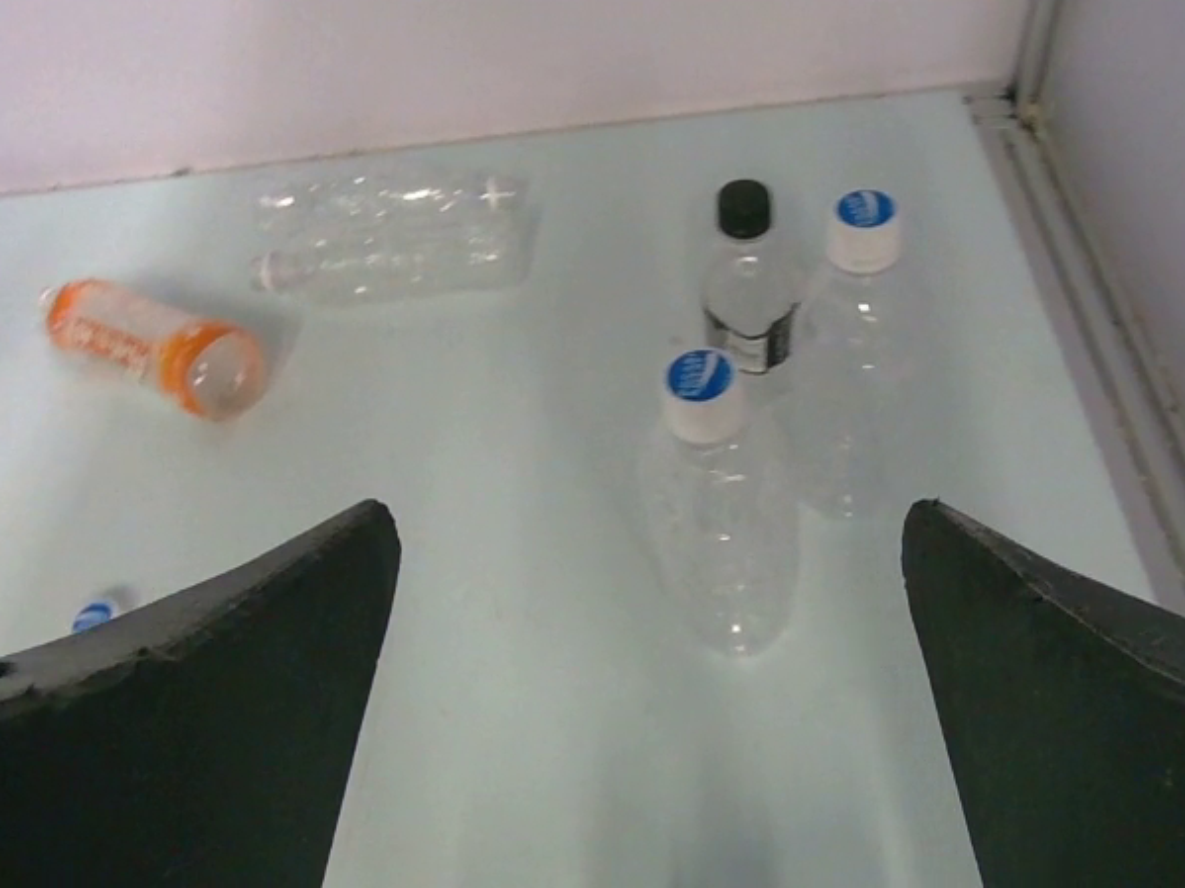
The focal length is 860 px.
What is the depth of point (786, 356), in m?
0.52
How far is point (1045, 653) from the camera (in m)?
0.09
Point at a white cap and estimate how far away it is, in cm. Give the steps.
Pixel: (867, 216)
Opposite edges: (863, 190), (863, 273)
Apparent size = 273 - 190 = 83 px
Real size ≈ 3.4 cm
Depth = focal length · real size / apparent size = 860 · 3.4 / 83 = 35.2 cm
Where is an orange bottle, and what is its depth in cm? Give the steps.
Pixel: (184, 355)
Opposite edges: (141, 381), (167, 305)
Apparent size = √((167 - 141)² + (381 - 305)²) = 80 px
Real size ≈ 5.7 cm
Depth = focal length · real size / apparent size = 860 · 5.7 / 80 = 61.3 cm
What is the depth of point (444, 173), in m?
0.72
